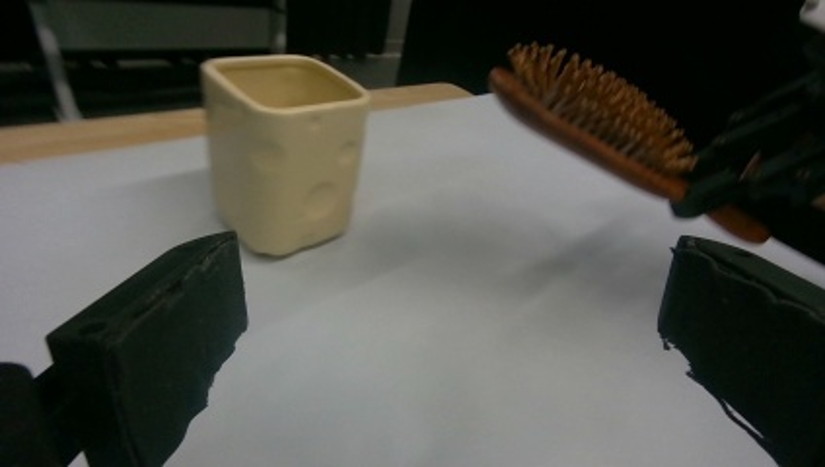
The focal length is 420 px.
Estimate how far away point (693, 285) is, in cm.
8.1
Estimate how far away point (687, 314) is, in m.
0.082
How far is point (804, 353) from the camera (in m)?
0.062
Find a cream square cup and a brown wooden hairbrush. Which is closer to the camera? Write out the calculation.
Cream square cup: at (286, 109), depth ≈ 22.5 cm
Brown wooden hairbrush: at (569, 98), depth ≈ 25.5 cm
Depths: 22.5 < 25.5
Closer: cream square cup
